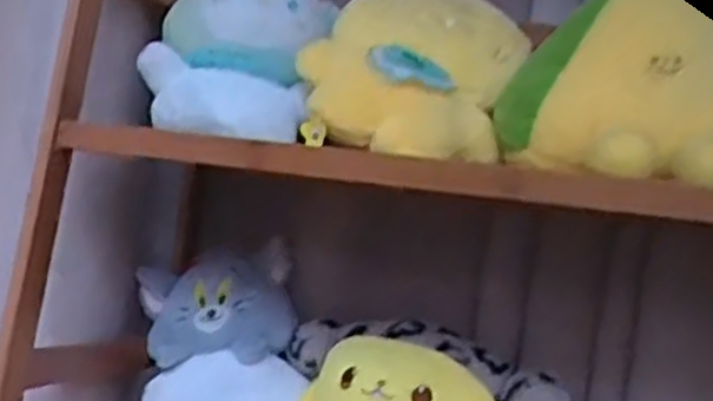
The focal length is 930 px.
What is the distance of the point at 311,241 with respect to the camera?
94.0 centimetres

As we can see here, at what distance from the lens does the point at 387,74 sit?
0.727 m

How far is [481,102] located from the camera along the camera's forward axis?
745 millimetres

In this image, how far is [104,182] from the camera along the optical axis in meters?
0.827

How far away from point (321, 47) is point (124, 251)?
27.4 cm

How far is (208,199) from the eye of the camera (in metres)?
0.965

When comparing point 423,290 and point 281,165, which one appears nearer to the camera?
point 281,165

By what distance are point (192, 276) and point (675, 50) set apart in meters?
0.488

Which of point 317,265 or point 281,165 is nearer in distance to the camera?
point 281,165

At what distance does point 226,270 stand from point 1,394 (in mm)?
259

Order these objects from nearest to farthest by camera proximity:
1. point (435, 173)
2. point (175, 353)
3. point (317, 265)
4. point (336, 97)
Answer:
point (435, 173), point (336, 97), point (175, 353), point (317, 265)

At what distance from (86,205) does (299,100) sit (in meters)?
0.215

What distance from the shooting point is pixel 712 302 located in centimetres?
76.2

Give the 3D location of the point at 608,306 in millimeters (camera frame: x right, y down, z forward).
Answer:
(218, 91, 816)

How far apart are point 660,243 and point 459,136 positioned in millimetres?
186

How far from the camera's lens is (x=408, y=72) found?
72.0cm

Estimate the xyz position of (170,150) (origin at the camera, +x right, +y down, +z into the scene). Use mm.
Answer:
(-141, -38, 700)

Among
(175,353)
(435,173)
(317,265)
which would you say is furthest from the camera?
(317,265)

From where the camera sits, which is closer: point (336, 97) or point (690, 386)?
point (336, 97)

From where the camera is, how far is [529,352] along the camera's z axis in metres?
0.833

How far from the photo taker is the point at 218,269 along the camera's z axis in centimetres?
91.1

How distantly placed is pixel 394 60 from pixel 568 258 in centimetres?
24.0

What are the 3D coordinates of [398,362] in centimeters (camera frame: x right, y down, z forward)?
(3.5, 13.4, 77.3)
